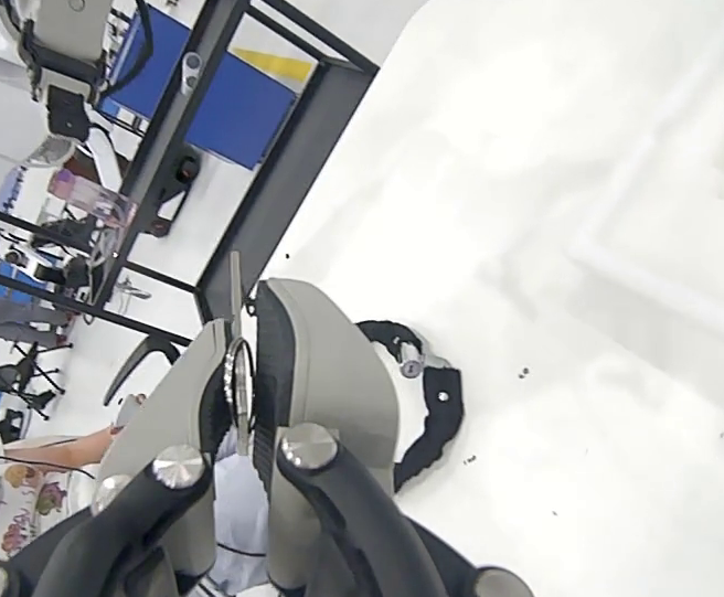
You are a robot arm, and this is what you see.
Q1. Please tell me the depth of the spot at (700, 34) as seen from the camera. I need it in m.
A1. Estimated at 0.424 meters.

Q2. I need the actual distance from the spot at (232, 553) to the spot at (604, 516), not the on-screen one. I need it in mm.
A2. I'd say 616 millimeters.

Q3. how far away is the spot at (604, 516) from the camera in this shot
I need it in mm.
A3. The spot at (604, 516) sits about 359 millimeters away.

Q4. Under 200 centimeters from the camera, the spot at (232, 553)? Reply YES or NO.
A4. YES

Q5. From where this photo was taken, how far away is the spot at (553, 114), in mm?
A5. I'd estimate 508 millimeters.

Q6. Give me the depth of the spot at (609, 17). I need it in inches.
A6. Its depth is about 19.4 inches.

